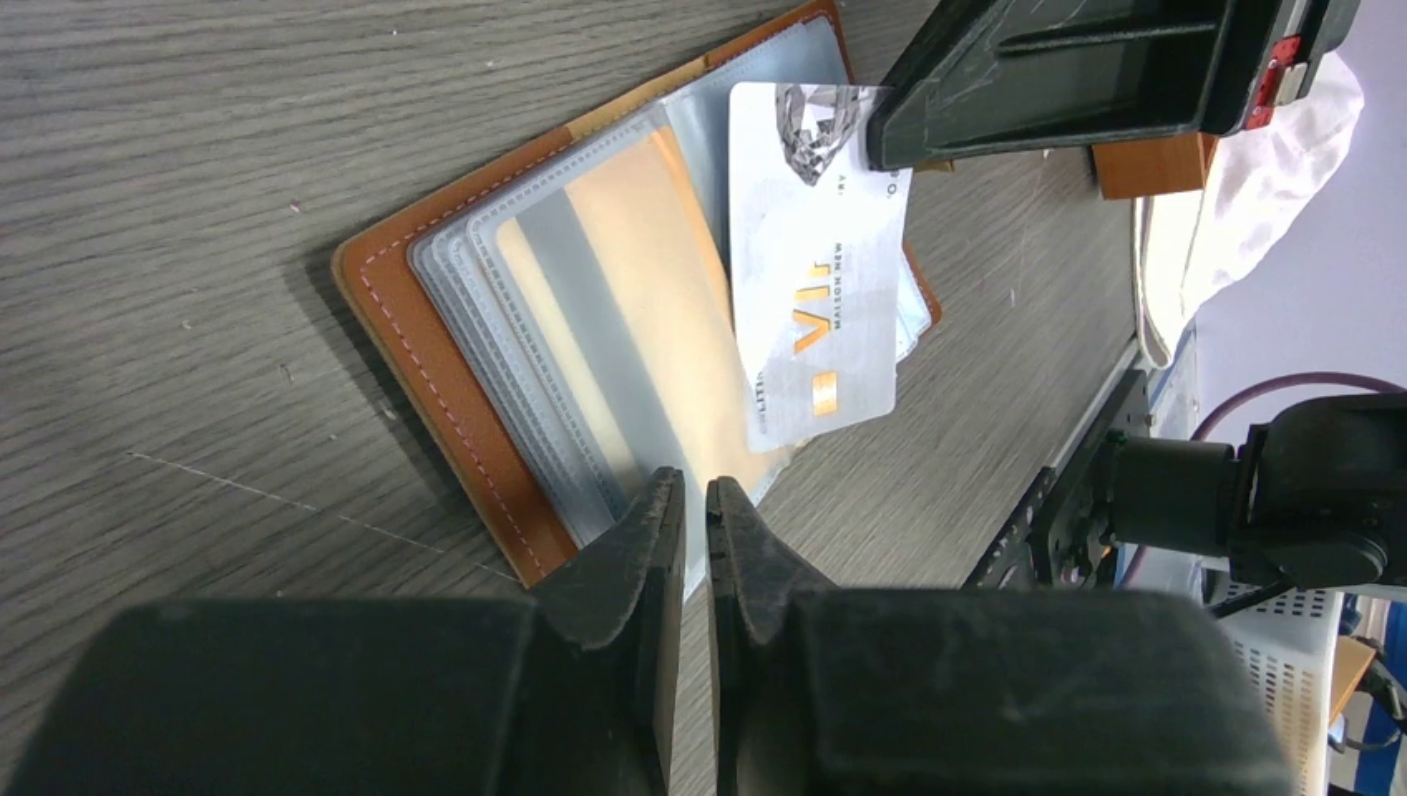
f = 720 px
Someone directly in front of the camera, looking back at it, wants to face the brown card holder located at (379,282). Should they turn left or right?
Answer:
right
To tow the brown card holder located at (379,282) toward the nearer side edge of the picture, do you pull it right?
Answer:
no
